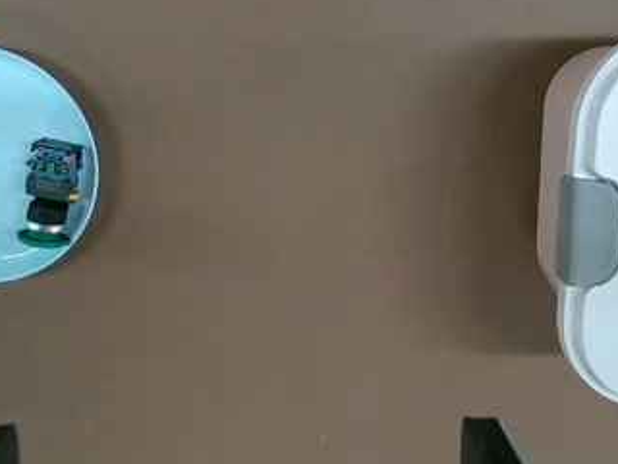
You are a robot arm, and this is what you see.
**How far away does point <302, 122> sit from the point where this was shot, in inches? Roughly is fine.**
22 in

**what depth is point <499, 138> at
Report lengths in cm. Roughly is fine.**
58 cm

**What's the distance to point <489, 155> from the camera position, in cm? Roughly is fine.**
58 cm

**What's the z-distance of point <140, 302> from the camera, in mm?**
613 mm

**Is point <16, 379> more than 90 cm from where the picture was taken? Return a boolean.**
false

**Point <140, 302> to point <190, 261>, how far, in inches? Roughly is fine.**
2 in

